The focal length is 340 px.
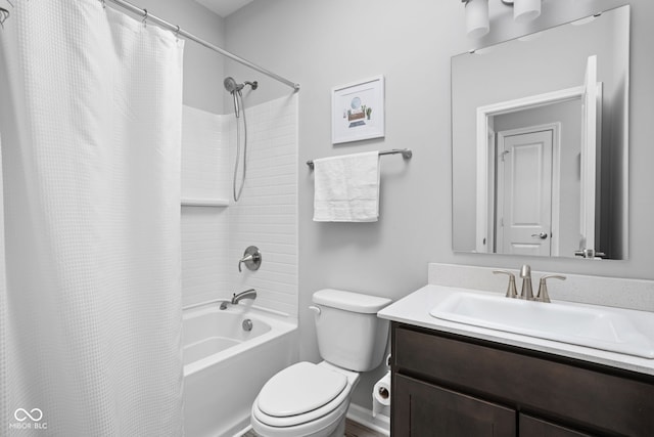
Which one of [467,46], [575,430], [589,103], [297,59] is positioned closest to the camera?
[575,430]

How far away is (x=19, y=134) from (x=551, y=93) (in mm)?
1875

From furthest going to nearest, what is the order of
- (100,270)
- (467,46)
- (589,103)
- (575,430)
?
1. (467,46)
2. (589,103)
3. (100,270)
4. (575,430)

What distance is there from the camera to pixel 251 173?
239 cm

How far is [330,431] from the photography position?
1.42 metres

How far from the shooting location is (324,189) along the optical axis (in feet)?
6.24

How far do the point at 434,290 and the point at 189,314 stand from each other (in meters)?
1.64

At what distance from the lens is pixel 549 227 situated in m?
1.40

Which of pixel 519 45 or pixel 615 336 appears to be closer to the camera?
pixel 615 336

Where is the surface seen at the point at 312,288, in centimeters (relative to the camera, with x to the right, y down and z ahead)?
(-9, 43, 210)

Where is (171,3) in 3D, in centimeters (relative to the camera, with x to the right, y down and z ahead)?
(-103, -142, 223)

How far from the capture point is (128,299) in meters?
1.22

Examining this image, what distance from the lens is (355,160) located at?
179 centimetres

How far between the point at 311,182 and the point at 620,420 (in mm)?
1672

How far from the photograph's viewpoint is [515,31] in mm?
1447

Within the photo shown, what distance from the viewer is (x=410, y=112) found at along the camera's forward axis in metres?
1.72

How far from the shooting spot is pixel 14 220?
39.7 inches

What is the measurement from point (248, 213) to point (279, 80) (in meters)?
0.92

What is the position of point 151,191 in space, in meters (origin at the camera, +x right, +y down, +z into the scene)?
(-0.67, -0.10, 1.28)

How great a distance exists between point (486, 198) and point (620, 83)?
2.01 feet

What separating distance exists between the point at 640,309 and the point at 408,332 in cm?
84

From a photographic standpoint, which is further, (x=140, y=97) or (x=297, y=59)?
(x=297, y=59)

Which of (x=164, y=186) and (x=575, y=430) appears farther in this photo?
(x=164, y=186)
